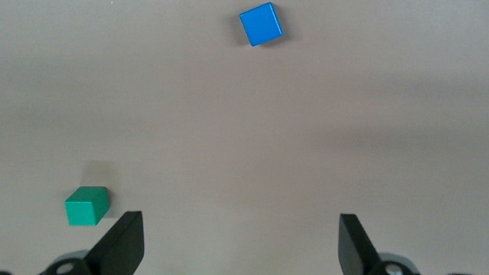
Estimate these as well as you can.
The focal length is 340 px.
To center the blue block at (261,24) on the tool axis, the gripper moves 0.01 metres right and 0.13 metres up.
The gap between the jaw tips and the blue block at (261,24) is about 0.36 metres.
